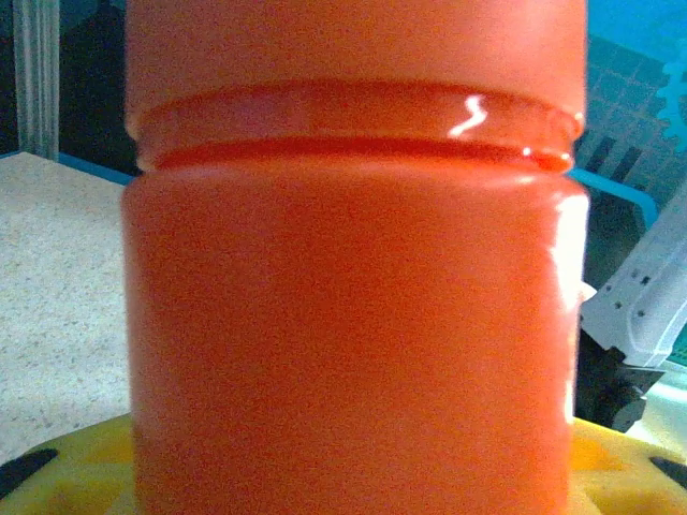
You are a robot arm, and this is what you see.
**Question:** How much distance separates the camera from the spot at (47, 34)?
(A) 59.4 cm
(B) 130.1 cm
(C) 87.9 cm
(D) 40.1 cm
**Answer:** A

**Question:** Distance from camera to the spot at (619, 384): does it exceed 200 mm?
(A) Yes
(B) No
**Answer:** A

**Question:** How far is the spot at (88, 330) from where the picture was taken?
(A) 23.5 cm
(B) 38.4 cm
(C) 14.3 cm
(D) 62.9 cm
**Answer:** B

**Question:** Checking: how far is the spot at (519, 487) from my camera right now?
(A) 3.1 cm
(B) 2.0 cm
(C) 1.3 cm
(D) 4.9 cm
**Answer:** D

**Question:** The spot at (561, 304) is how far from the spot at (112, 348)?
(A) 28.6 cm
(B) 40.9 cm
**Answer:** B

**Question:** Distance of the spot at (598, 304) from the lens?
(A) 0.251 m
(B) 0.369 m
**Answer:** B

